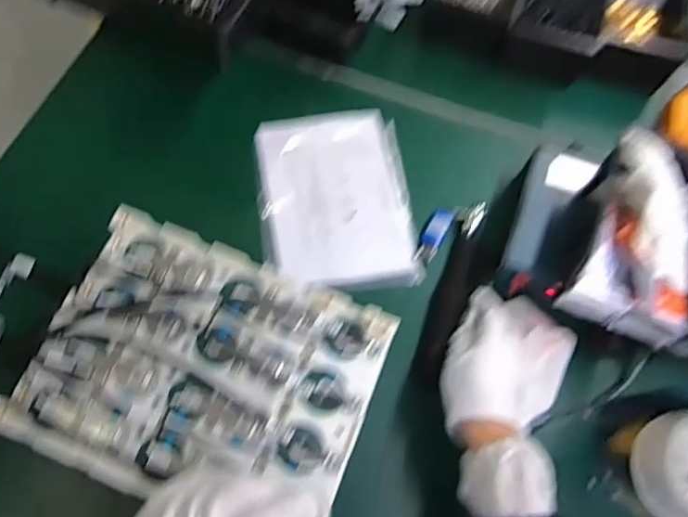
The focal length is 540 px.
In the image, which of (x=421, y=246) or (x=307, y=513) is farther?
(x=421, y=246)

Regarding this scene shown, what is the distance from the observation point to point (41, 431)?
366 mm

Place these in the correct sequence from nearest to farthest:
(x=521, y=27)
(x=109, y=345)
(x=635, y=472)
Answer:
(x=109, y=345) < (x=635, y=472) < (x=521, y=27)

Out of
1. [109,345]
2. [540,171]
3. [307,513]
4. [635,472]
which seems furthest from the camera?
[540,171]

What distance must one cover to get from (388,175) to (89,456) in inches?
17.21

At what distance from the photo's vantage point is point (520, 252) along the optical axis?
54.7cm

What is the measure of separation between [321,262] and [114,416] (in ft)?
0.898

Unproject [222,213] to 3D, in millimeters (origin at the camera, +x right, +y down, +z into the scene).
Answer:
(-150, -55, 662)

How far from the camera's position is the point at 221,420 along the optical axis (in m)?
0.380

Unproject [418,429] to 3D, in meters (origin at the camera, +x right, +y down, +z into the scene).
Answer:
(0.071, 0.164, 0.530)

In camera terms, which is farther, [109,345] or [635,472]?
[635,472]

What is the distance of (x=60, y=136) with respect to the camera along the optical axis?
644 millimetres

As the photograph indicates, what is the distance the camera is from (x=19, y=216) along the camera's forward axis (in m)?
0.626

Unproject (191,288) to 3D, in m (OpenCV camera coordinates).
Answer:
(-0.120, 0.023, 0.421)

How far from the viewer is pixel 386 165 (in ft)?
2.155

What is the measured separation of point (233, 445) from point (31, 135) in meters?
0.488

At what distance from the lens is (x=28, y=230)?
2.078ft

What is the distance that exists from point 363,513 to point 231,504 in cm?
27.6

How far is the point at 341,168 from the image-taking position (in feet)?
2.113

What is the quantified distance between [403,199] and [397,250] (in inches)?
2.89

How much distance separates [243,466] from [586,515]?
33.2 cm

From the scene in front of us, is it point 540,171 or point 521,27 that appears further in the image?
point 521,27

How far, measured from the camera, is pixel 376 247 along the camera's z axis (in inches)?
23.87
